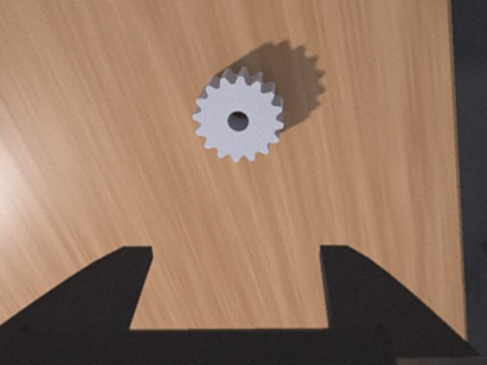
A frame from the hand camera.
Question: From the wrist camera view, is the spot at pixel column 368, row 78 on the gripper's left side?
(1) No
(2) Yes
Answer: 1

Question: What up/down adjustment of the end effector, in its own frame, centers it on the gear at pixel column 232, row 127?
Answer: Up: 0.4 cm

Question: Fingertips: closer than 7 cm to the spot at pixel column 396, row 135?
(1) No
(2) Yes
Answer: 1

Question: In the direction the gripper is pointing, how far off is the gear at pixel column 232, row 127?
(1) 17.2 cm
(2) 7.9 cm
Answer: 2

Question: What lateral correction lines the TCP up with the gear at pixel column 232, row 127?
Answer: Left: 0.7 cm

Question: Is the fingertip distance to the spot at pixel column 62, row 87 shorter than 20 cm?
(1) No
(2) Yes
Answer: 2

